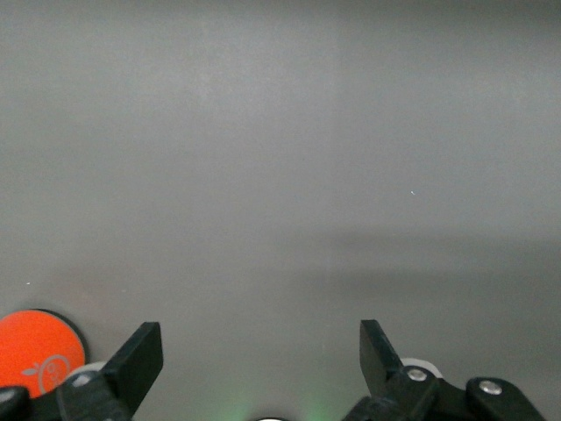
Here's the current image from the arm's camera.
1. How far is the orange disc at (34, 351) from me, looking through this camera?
Depth: 61 cm.
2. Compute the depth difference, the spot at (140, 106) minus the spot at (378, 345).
The spot at (140, 106) is farther by 43 cm.
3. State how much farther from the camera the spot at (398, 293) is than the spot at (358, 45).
The spot at (398, 293) is farther by 8 cm.
